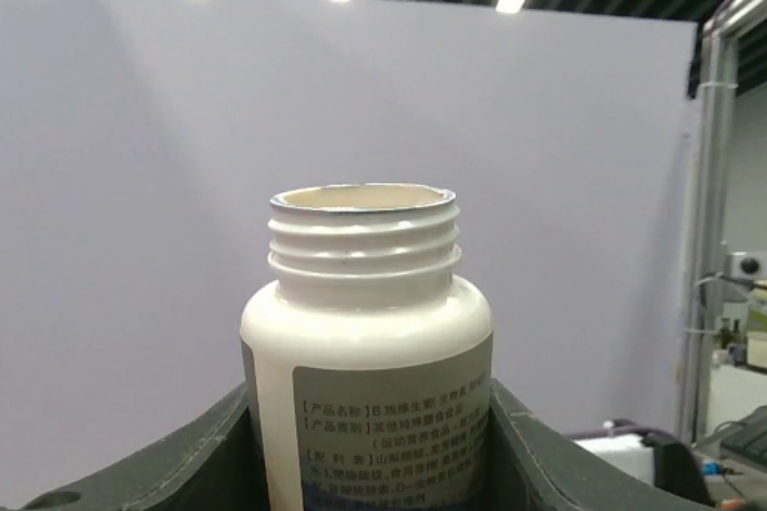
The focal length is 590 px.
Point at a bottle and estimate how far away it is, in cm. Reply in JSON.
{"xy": [368, 338], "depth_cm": 9.1}
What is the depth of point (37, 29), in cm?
73.1
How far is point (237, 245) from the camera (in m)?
0.776
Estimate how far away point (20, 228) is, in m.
0.775
